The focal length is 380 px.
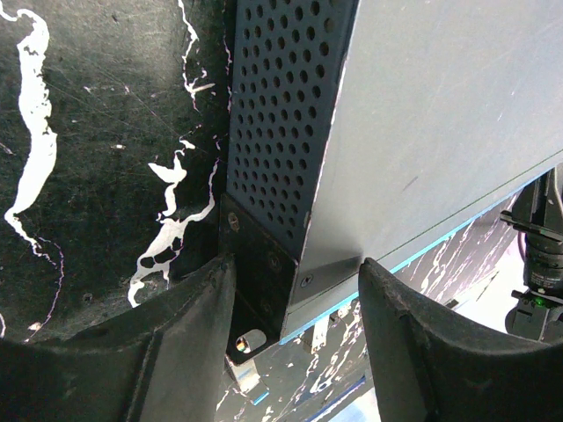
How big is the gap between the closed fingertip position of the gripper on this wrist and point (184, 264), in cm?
4.4

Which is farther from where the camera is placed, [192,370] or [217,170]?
[217,170]

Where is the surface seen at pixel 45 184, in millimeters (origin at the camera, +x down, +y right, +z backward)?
(-7, -61, -100)

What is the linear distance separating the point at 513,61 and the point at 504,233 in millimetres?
538

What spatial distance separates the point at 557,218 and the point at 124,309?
39.8cm

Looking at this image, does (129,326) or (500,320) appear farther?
(500,320)

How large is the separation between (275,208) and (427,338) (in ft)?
0.203

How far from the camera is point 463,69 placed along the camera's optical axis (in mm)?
115

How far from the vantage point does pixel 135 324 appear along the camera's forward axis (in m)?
0.078

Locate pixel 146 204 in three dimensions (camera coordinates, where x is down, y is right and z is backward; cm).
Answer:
(-0.2, -4.3, -12.4)

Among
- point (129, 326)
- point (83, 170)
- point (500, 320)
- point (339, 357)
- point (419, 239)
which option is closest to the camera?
point (129, 326)

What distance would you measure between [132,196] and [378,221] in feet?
0.272

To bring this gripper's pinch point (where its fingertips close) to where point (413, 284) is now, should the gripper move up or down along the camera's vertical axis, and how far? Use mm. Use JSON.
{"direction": "down", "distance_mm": 59}

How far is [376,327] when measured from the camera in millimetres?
108

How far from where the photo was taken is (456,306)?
69.6 cm

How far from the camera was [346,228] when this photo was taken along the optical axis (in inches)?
4.86

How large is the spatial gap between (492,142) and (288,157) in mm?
116

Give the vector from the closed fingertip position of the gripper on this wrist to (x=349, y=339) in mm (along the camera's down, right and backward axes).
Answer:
(103, 59, -208)

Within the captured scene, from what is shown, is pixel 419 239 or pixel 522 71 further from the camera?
pixel 419 239

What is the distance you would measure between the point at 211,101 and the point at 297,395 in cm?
30.9

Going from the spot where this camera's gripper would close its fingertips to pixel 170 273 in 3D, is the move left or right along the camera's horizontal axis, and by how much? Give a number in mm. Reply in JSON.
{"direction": "left", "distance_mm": 49}

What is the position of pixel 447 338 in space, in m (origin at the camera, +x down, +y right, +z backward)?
(0.023, 0.030, -0.066)

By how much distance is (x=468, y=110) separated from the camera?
0.439ft

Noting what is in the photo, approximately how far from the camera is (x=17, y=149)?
9.2 cm

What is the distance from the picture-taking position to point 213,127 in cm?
12.3

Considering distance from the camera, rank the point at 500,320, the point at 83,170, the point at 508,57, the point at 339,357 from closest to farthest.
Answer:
1. the point at 83,170
2. the point at 508,57
3. the point at 339,357
4. the point at 500,320

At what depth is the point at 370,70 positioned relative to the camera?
0.088 meters
